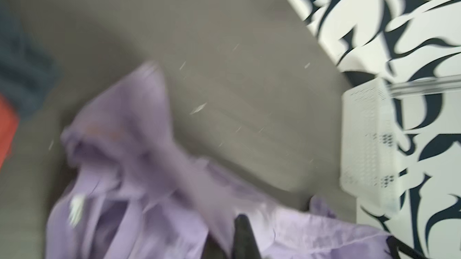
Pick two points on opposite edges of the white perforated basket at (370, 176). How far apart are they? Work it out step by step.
Physical size: about 30.7 cm
Edges: (362, 83), (371, 205)
Size in pixels = sqrt((371 - 362)^2 + (205 - 83)^2) = 122 px
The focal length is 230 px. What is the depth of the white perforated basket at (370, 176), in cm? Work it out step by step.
Distance from the camera = focal length * physical size / size in pixels = 230 * 30.7 / 122 = 57.9 cm
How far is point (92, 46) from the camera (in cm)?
22.6
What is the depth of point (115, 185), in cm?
20.1
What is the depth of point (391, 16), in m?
0.58
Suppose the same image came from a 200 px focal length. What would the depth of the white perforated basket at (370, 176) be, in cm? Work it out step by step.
Distance from the camera = focal length * physical size / size in pixels = 200 * 30.7 / 122 = 50.3 cm
